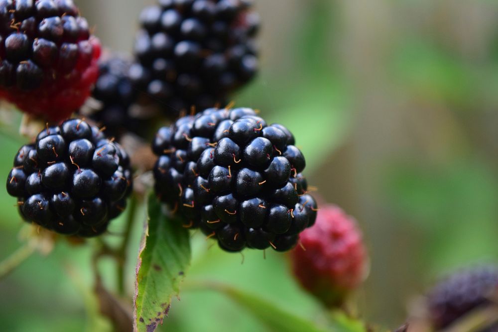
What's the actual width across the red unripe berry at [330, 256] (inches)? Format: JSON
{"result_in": 0.5}

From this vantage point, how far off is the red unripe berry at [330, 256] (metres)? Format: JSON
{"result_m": 0.134}

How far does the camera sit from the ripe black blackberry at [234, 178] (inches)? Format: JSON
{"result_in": 3.9}

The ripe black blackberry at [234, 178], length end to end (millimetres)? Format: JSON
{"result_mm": 22}

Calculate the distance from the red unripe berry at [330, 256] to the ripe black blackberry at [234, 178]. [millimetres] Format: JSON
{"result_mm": 41}

